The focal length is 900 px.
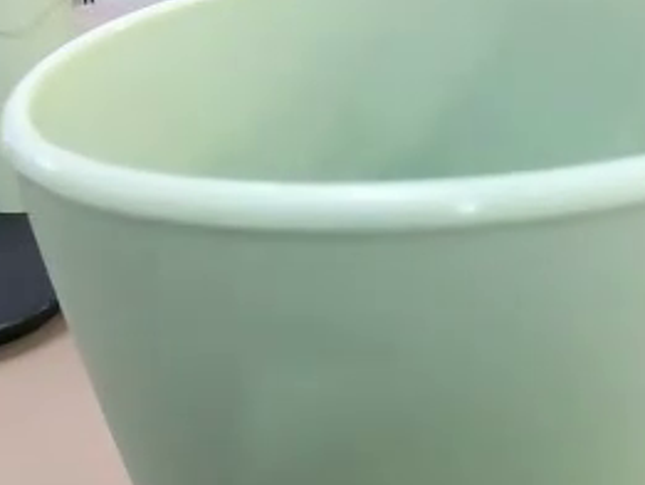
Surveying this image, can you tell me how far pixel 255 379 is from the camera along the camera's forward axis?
0.063 meters

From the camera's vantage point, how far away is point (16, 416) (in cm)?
33.5

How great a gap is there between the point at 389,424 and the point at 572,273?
0.66 inches

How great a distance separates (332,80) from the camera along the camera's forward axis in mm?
115

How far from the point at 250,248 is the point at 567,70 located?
64 millimetres

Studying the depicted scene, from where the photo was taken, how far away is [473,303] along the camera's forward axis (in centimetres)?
5.8

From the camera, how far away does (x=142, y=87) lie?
0.329 feet

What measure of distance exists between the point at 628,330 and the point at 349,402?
0.020 m

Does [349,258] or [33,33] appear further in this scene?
[33,33]

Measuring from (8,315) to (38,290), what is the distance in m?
0.024

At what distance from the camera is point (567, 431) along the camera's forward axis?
6.2cm

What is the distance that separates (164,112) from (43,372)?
285mm

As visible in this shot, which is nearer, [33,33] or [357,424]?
[357,424]

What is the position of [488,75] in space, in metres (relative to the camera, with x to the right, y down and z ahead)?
(0.021, -0.022, 0.114)

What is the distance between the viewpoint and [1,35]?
0.445 metres

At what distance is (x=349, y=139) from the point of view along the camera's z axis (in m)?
0.118

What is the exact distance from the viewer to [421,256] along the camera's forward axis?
0.057 m

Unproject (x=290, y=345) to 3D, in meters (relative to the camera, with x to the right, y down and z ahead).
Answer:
(-0.002, 0.007, 0.061)

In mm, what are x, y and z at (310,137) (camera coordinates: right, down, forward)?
(-2, -14, 116)
